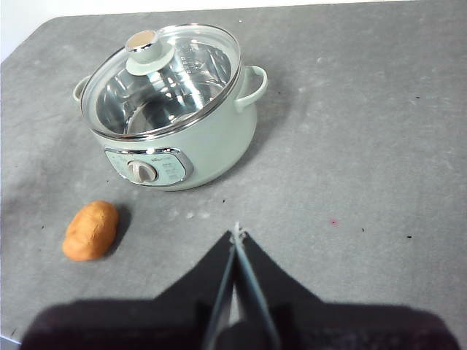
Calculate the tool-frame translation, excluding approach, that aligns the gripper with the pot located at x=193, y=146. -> left: 5.8 cm; down: 4.7 cm
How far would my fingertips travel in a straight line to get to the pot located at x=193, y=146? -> 30.0 cm
